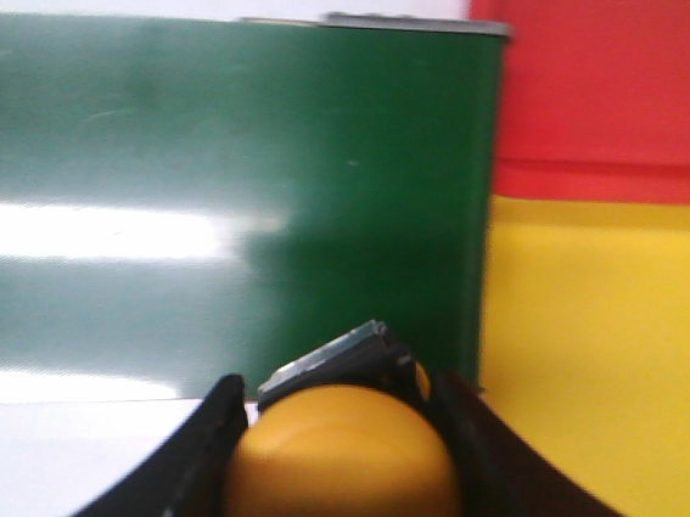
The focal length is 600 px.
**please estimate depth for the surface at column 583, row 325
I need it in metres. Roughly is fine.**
0.32 metres.

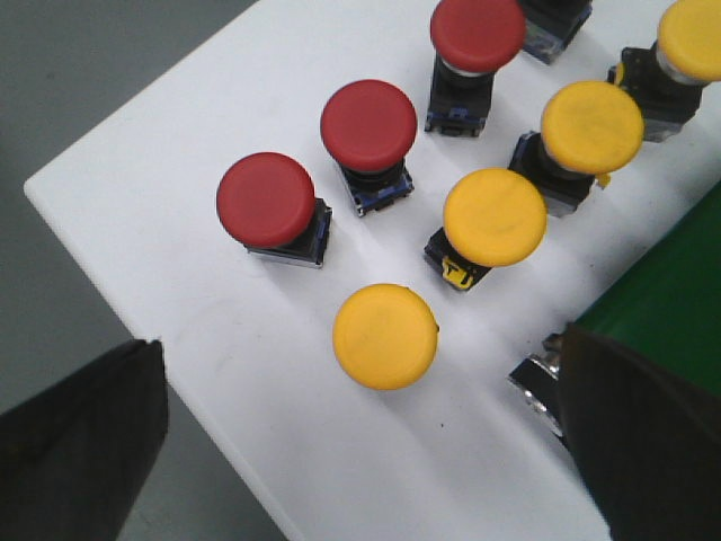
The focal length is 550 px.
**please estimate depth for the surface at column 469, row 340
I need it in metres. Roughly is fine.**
0.27 metres.

